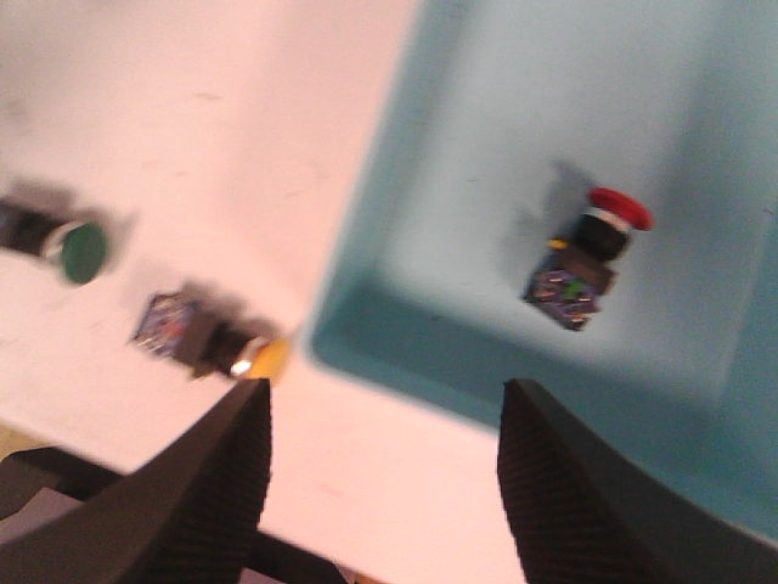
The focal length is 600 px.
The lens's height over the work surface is 36.3 cm.
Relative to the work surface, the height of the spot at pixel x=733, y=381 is 1.8 cm.
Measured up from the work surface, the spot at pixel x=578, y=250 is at 3.9 cm.
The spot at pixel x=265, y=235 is 0.0 cm above the work surface.
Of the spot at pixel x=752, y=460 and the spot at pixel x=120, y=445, the spot at pixel x=752, y=460 is higher.
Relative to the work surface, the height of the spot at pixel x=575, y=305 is 3.6 cm.
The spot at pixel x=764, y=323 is 2.9 cm above the work surface.
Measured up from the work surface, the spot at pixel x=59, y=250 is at 3.0 cm.
